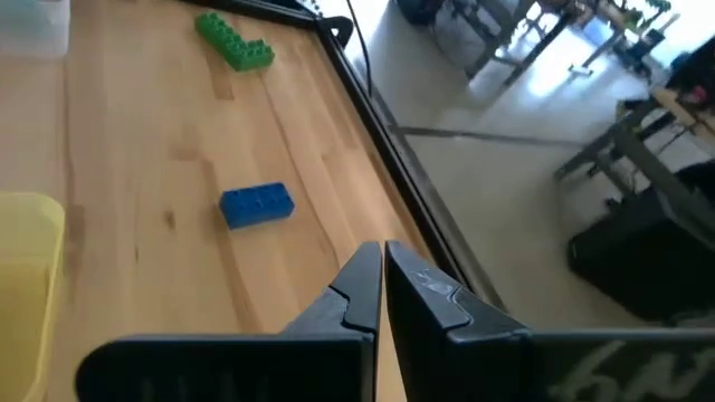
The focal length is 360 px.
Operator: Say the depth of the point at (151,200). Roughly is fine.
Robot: 13 in
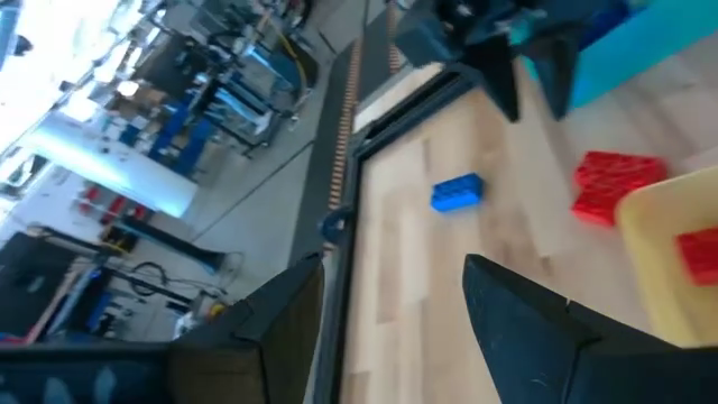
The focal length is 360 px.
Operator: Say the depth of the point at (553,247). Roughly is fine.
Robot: 13 in
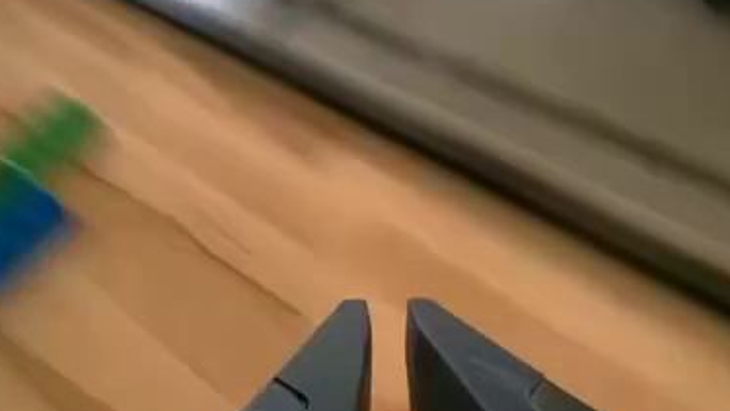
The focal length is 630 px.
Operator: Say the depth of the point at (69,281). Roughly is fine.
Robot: 12 in
